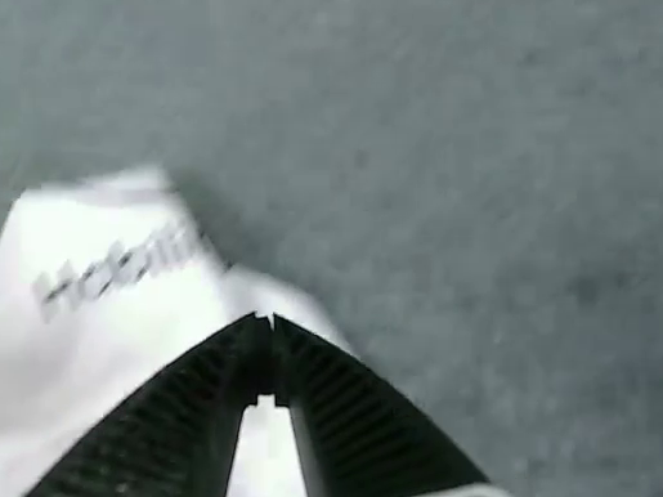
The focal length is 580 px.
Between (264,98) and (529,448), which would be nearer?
(529,448)

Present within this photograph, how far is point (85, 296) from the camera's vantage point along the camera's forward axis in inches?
9.46

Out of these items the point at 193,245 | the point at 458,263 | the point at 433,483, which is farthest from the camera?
the point at 458,263

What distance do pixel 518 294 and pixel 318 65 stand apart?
0.16 meters

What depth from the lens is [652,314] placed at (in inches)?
11.05

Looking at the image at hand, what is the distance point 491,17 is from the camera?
0.32m

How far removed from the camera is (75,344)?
242 mm

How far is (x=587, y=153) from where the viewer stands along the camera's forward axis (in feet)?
0.98

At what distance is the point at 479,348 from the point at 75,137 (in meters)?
0.25

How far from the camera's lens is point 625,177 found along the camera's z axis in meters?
0.30

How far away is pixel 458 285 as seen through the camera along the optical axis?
11.47 inches

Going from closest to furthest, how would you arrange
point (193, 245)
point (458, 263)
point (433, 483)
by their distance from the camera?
1. point (433, 483)
2. point (193, 245)
3. point (458, 263)

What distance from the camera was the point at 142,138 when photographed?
32.3 centimetres

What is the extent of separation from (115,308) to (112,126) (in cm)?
13.1

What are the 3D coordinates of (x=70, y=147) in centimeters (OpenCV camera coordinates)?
(-14.8, -5.7, 32.6)

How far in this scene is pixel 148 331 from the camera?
24.2cm

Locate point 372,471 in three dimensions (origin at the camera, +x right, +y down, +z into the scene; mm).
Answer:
(6, 33, 88)

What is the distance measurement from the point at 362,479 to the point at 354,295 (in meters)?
0.21

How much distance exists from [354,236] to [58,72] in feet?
0.66

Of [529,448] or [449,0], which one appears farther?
[449,0]

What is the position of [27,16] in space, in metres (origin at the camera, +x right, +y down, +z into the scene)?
(-0.184, -0.141, 0.346)

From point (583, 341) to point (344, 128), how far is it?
0.519 feet

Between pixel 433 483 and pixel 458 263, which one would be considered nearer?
pixel 433 483
